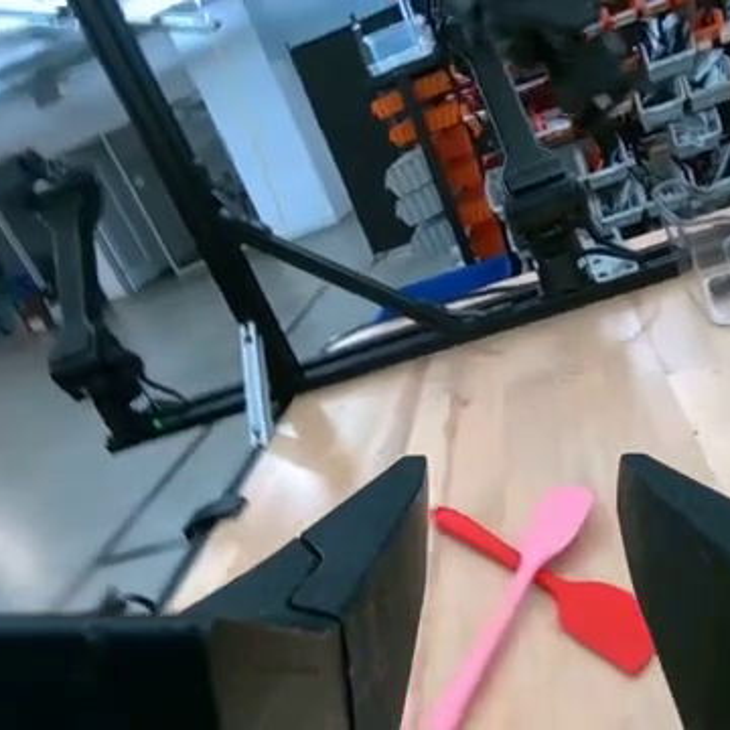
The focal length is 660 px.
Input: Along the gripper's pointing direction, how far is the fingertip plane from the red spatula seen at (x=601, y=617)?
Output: About 7.2 inches
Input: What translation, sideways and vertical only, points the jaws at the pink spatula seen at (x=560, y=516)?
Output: Right by 2.2 inches; down by 7.0 inches
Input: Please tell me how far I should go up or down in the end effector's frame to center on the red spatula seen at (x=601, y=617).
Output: Down by 7.5 inches
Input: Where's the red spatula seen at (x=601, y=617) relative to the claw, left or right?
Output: Right
